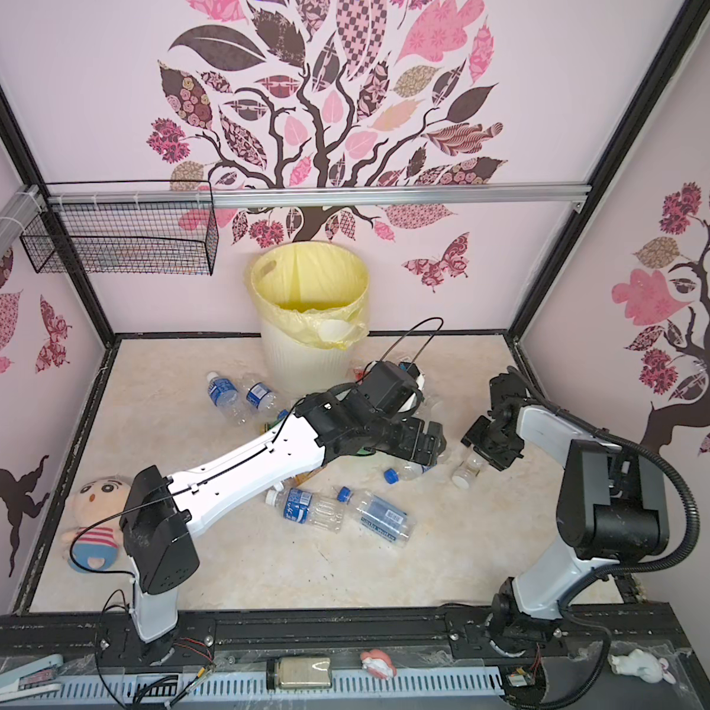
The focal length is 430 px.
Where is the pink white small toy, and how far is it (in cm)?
(377, 664), 68.4 cm
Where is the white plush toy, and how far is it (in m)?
(639, 664), 0.703 m
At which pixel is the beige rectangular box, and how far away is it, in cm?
(291, 670), 69.0 cm
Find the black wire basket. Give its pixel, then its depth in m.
(88, 226), 0.960 m
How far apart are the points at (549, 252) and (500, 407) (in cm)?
58.0
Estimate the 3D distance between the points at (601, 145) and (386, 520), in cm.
88.9
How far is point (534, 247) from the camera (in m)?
1.098
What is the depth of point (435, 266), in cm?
114.2
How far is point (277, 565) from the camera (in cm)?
83.1
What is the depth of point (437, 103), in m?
0.823
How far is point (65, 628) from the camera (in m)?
0.780
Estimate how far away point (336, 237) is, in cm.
106.0
